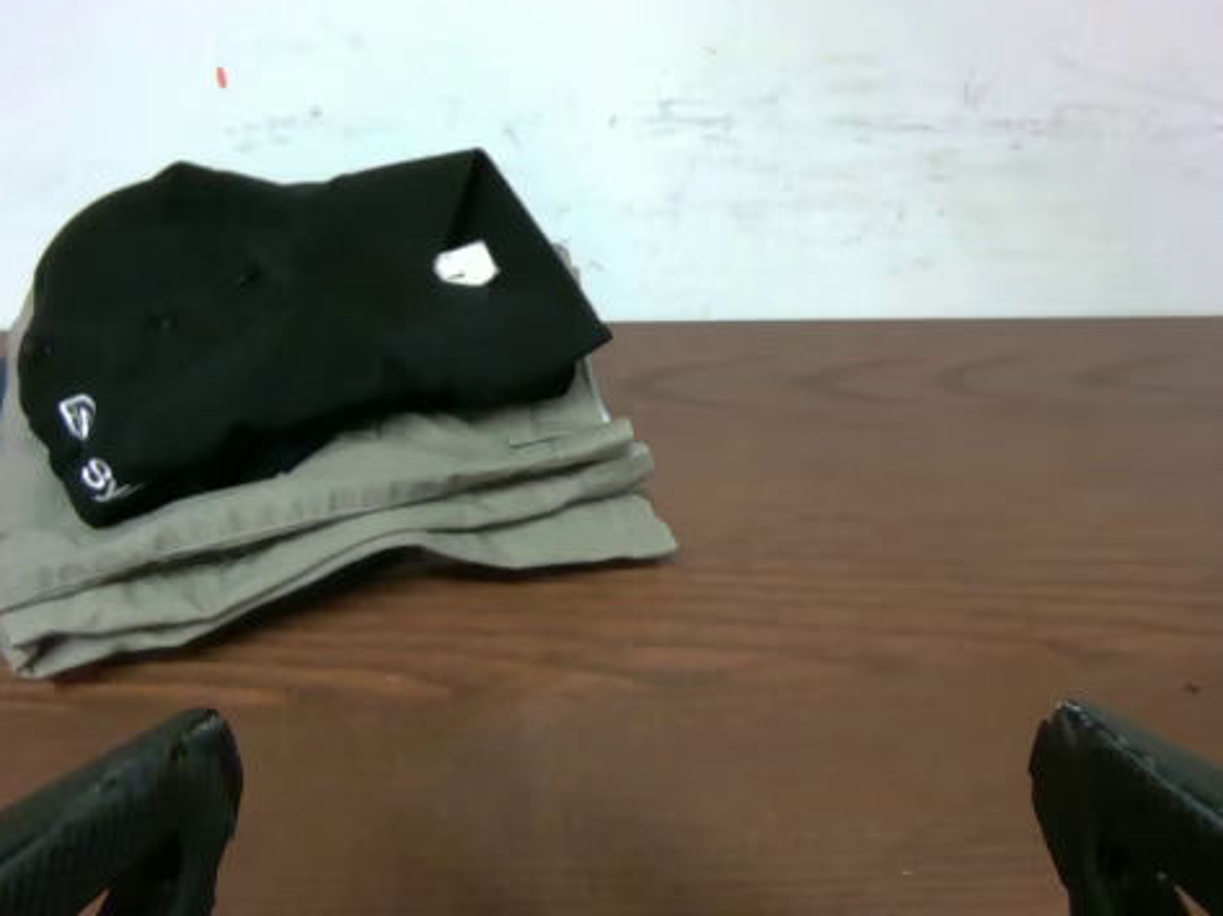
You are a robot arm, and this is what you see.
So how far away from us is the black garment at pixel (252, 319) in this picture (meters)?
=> 0.335
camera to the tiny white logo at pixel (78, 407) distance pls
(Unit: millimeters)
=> 311
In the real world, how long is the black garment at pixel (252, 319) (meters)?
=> 0.230
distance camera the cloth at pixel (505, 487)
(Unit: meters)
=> 0.359
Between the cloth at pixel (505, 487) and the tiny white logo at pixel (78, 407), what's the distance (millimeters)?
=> 163
